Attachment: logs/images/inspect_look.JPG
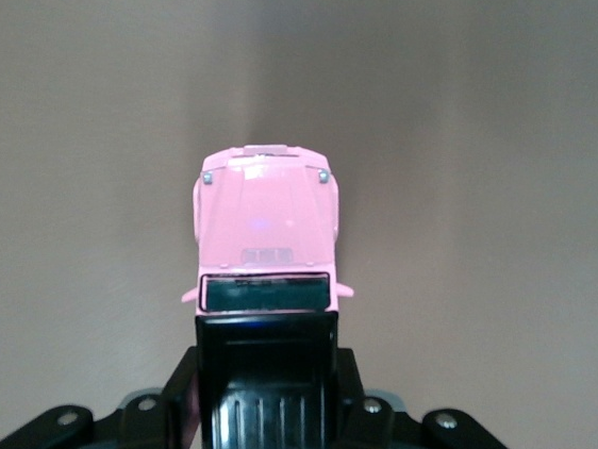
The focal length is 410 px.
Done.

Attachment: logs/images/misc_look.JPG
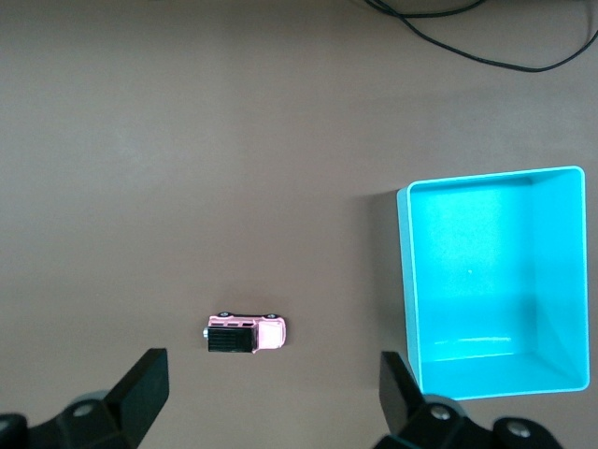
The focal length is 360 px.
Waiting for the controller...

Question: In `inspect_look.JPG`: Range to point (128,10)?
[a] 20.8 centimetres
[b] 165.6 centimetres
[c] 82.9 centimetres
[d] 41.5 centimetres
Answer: [a]

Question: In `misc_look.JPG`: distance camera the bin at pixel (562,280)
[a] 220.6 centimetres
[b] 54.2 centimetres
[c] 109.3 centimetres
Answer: [b]

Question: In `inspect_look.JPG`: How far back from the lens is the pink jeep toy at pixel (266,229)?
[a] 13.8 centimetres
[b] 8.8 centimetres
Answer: [a]

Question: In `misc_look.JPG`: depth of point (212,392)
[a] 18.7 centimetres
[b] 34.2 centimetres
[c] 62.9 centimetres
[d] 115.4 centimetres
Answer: [c]

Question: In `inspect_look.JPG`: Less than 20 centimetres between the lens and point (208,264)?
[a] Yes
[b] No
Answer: [a]

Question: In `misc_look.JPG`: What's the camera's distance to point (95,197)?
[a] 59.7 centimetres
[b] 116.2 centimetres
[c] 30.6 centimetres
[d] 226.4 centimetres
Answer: [a]

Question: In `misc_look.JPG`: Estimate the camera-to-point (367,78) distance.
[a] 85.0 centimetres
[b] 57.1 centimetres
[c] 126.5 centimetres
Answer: [b]

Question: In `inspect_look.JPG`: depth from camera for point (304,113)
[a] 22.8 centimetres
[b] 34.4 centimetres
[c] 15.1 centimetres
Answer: [a]

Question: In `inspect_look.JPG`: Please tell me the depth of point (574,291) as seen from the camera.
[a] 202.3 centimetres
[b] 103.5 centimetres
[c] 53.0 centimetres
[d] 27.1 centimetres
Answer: [d]

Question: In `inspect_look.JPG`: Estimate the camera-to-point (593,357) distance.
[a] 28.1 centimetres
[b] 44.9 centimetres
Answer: [a]

